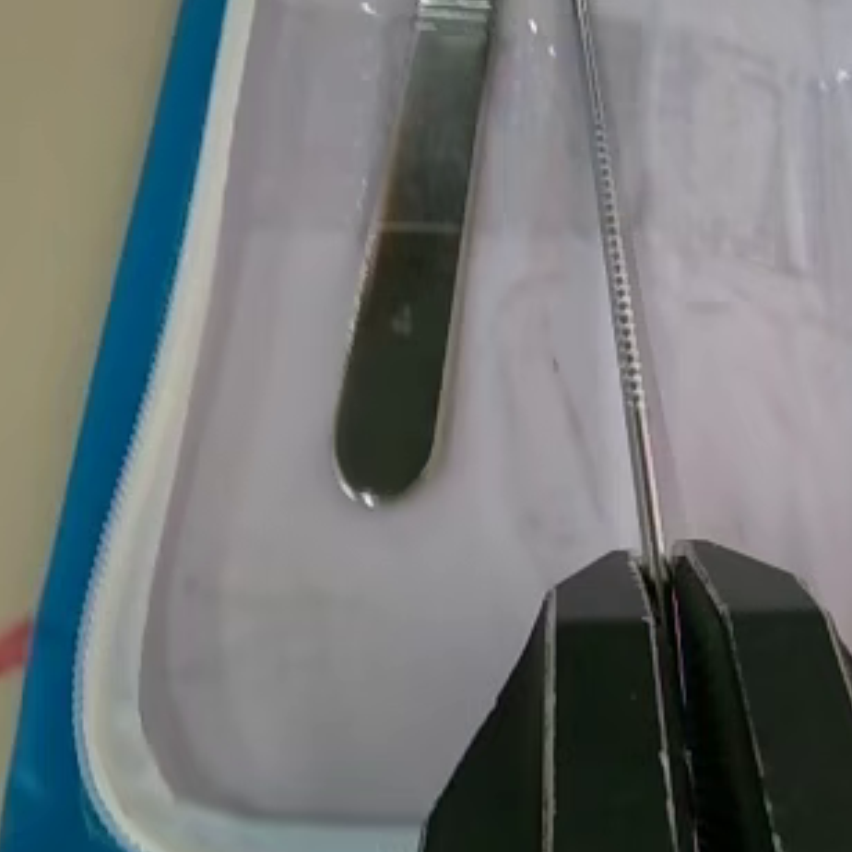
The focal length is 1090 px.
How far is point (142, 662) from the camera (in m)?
0.118
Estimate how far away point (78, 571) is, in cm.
12.4
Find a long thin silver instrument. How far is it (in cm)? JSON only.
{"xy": [396, 369], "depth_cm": 13.1}
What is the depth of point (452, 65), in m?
0.146
